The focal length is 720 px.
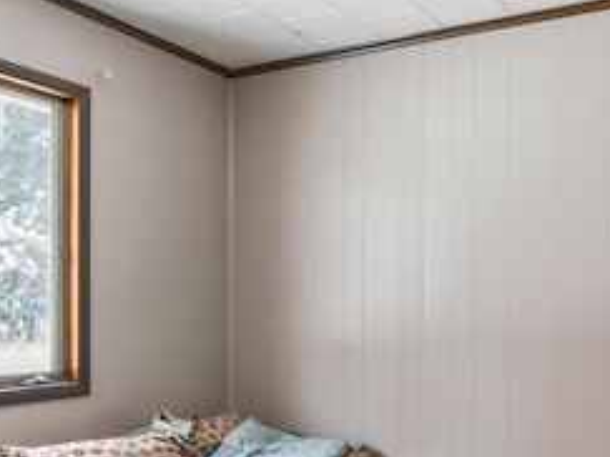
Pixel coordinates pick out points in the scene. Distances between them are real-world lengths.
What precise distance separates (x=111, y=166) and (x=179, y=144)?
451mm

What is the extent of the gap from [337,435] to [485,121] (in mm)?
1665

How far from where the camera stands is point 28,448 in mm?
2728

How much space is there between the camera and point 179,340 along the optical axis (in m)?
3.59

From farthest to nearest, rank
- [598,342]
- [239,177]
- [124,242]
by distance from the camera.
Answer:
[239,177]
[124,242]
[598,342]

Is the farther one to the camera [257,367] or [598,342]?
[257,367]

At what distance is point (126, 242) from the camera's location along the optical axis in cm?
338

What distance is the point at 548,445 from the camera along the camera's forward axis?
2892 mm

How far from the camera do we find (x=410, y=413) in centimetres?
328

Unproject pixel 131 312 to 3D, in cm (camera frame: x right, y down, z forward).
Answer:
(-78, 40, 336)

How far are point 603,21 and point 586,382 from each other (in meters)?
1.50

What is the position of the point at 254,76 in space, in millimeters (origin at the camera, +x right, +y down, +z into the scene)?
(-243, -784, 3985)

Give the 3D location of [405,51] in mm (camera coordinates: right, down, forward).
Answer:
(495, -821, 3484)

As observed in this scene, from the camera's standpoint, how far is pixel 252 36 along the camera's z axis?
3564 mm

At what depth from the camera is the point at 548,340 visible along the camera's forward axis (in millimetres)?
2949

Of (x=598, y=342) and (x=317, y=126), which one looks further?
(x=317, y=126)

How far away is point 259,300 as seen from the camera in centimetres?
384

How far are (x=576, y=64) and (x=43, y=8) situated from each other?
7.17 ft

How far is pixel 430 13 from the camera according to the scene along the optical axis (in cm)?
321

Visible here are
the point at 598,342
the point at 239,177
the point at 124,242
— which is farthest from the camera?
the point at 239,177

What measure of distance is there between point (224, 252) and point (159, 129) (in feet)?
2.39

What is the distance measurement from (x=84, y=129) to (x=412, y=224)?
4.91ft

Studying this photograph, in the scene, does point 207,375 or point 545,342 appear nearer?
point 545,342
